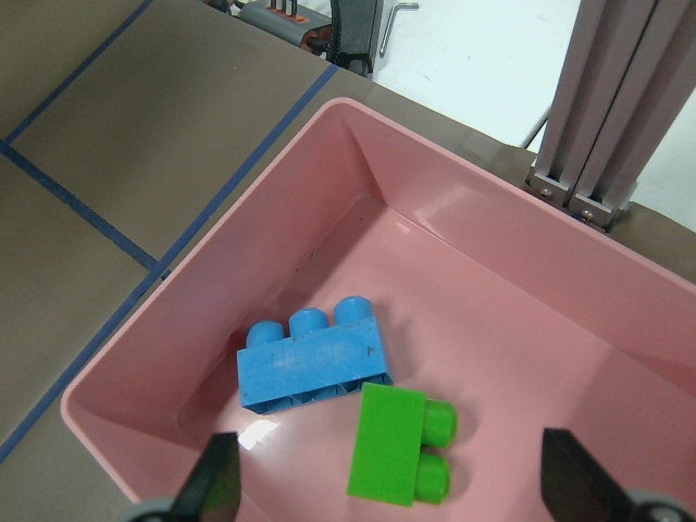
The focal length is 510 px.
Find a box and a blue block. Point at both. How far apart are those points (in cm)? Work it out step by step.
Box: at (518, 315), depth: about 34.2 cm
Blue block: at (324, 361), depth: about 31.7 cm
Offset across the image: about 13.2 cm
Depth offset = 34.2 - 31.7 = 2.5 cm
Distance = sqrt(offset across the image^2 + depth offset^2) = sqrt(13.2^2 + 2.5^2) = 13.4 cm
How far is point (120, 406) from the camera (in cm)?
30.0
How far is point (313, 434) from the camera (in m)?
0.337
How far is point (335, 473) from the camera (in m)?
0.325
